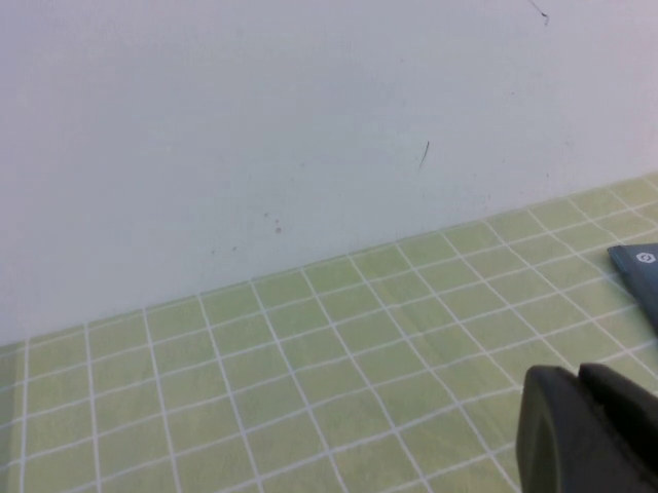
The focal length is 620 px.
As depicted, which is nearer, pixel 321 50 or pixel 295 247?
pixel 321 50

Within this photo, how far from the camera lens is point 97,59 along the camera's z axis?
0.431 meters

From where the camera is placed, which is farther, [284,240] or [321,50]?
[284,240]

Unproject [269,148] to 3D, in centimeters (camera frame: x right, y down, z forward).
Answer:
(-4.7, -9.1, 52.8)

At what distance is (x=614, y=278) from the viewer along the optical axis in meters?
0.577

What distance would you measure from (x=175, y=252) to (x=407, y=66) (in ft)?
0.853

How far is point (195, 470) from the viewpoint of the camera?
1.412 feet

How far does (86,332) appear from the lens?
565 millimetres

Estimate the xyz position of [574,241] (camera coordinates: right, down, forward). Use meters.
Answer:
(0.251, -0.013, 0.631)

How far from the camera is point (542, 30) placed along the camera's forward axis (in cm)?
55.3

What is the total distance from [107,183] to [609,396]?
1.505 feet

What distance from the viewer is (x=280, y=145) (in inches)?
20.86

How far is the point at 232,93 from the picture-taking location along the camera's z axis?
48.4 centimetres

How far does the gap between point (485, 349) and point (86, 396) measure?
1.060 feet

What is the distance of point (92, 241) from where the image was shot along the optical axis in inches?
20.50

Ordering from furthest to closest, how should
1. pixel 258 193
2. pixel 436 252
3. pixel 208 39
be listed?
pixel 436 252, pixel 258 193, pixel 208 39

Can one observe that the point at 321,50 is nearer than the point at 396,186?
Yes

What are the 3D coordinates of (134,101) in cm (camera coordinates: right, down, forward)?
(-14.0, -11.3, 45.9)

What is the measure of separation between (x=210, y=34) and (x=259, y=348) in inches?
9.98

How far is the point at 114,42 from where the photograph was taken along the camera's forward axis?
428 millimetres

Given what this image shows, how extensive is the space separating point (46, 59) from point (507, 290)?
419mm

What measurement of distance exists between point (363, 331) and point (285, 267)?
0.118 m

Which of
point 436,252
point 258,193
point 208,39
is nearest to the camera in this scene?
point 208,39
